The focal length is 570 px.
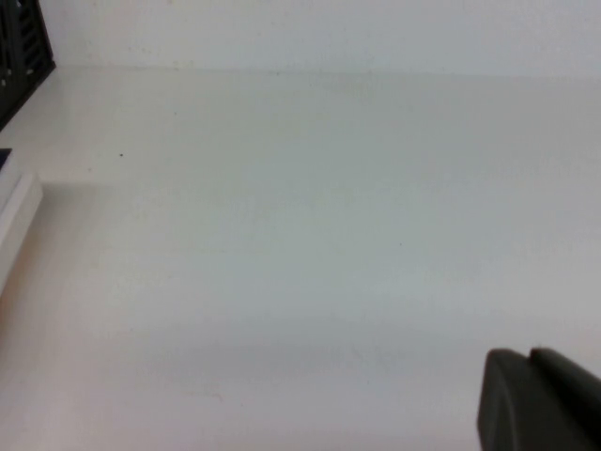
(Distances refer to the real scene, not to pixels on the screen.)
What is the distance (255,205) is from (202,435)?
183 mm

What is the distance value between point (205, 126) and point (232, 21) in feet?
0.426

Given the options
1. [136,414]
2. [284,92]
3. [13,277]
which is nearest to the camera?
[136,414]

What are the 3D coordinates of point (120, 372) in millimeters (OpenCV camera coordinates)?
(-93, 70, 298)

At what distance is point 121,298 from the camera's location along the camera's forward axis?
1.111 feet

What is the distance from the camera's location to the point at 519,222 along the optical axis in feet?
1.322

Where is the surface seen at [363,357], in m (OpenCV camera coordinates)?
(0.035, 0.065, 0.309)

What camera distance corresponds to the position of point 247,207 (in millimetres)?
409

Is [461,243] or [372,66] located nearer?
[461,243]

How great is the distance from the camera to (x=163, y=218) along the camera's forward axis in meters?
0.398

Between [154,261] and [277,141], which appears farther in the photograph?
[277,141]

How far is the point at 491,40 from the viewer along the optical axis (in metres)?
0.565

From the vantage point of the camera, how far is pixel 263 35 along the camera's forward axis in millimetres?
566

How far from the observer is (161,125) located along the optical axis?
498mm

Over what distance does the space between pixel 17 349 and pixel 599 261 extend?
0.355 metres

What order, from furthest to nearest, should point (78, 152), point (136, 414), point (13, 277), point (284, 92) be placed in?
point (284, 92) > point (78, 152) > point (13, 277) > point (136, 414)

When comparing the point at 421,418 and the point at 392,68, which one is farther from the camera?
the point at 392,68

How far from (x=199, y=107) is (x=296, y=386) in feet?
1.032

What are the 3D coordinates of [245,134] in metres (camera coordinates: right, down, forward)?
(-0.046, -0.088, 0.488)

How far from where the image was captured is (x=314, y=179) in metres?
0.438

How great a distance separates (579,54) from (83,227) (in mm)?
495

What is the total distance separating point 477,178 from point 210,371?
10.26 inches

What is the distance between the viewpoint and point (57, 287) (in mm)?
344
